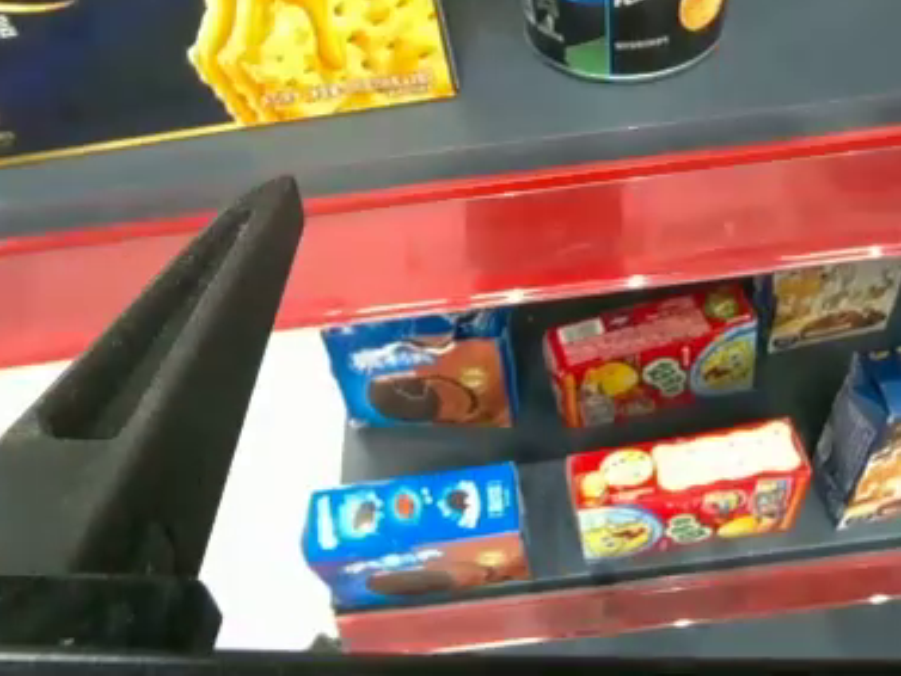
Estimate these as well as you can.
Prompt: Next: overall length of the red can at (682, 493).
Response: approximately 16.0 cm

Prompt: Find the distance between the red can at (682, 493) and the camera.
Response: approximately 52.4 cm

